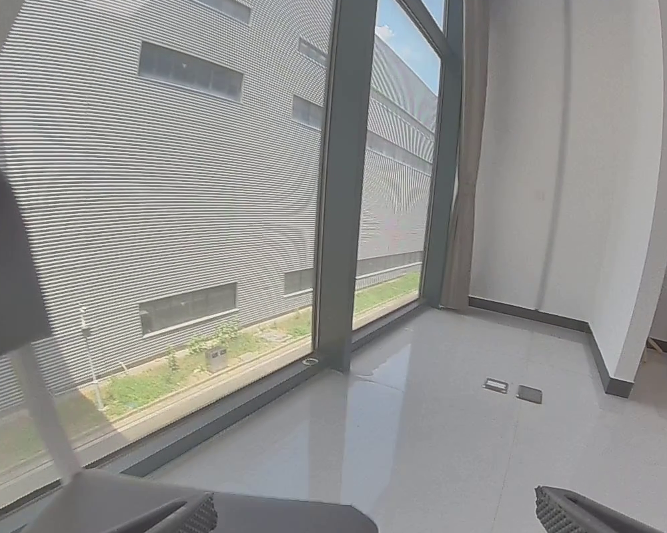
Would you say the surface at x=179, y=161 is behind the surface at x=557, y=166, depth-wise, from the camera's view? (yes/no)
No.
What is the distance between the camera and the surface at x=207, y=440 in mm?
Roughly 979 millimetres.
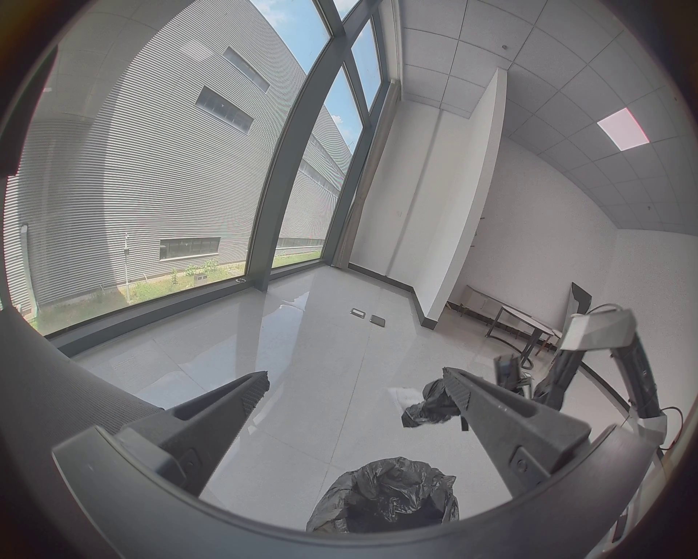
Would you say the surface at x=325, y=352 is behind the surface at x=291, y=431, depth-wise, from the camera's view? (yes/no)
Yes.
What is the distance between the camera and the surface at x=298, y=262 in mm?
Roughly 2036 millimetres.
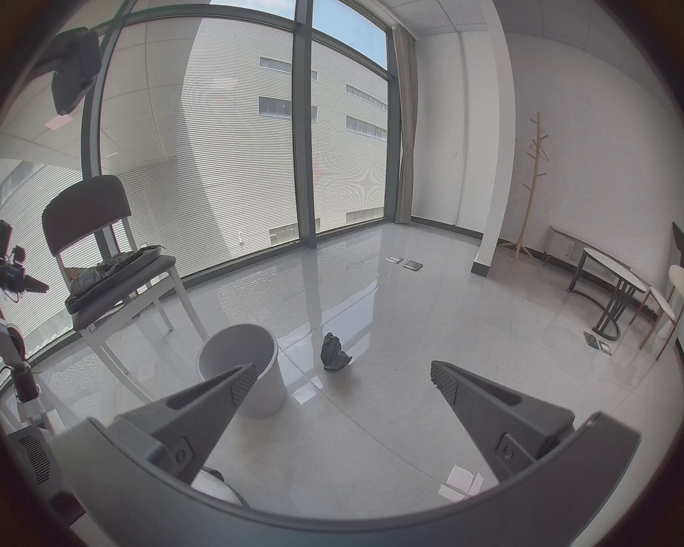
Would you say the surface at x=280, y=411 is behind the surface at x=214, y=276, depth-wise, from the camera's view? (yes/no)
No.
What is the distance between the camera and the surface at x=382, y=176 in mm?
Roughly 2299 millimetres.
